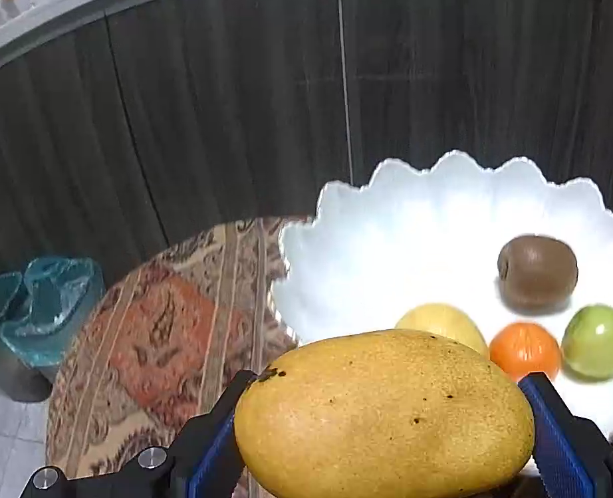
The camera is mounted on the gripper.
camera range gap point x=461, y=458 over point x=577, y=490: 2.2 centimetres
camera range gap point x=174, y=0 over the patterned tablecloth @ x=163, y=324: 23.5 centimetres
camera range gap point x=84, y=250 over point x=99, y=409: 60.4 centimetres
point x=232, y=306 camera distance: 33.2 centimetres
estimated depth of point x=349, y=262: 31.5 centimetres
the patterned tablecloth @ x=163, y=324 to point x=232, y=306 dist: 6.2 centimetres
